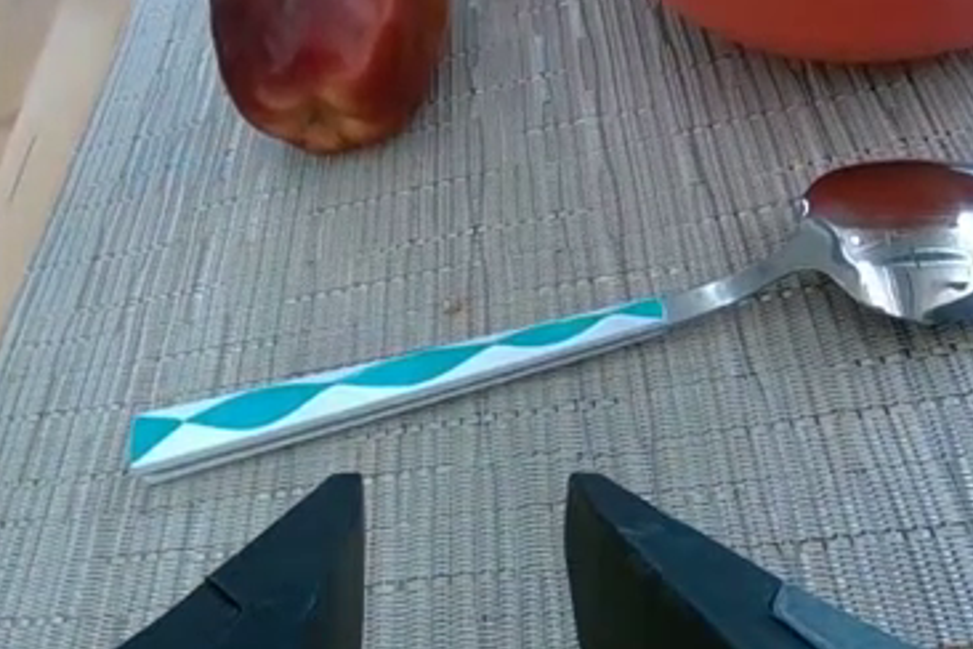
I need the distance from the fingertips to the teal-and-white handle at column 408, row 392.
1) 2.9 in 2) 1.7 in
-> 1) 2.9 in
